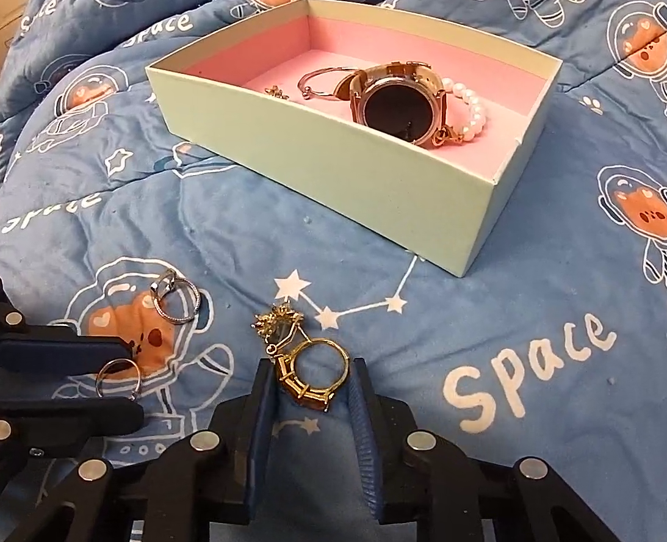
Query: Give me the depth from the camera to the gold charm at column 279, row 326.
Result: It's 12.9 cm away.
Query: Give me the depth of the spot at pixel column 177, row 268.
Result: It's 14.9 cm away.
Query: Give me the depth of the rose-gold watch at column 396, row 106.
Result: It's 17.2 cm away.
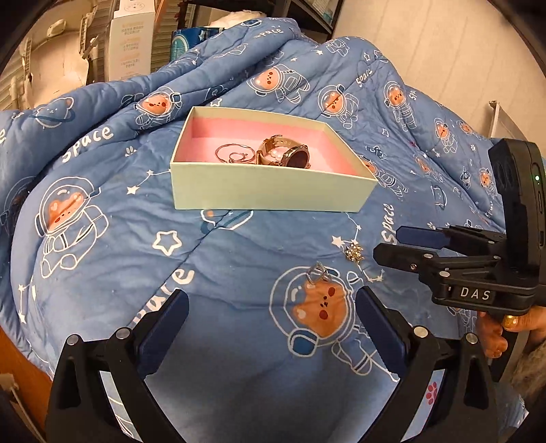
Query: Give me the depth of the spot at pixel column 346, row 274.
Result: It's 16.8 cm away.
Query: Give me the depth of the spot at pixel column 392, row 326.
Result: It's 6.9 cm away.
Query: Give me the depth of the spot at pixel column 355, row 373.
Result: It's 10.6 cm away.
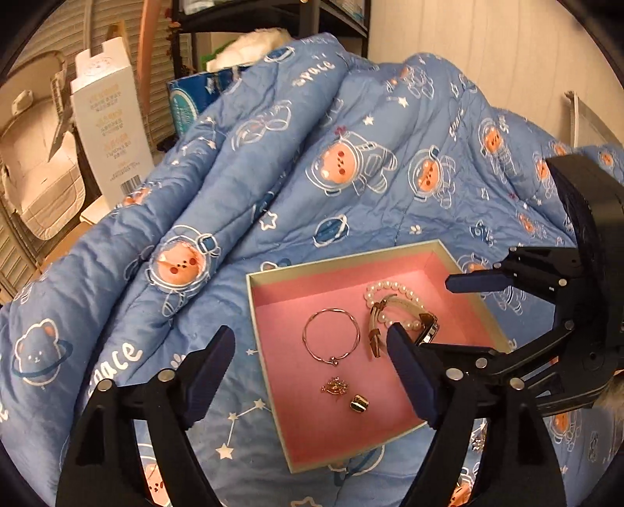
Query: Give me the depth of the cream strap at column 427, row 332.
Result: It's 17.2 cm away.
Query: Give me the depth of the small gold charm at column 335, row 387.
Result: It's 17.3 cm away.
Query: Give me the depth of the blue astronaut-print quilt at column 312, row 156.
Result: It's 27.8 cm away.
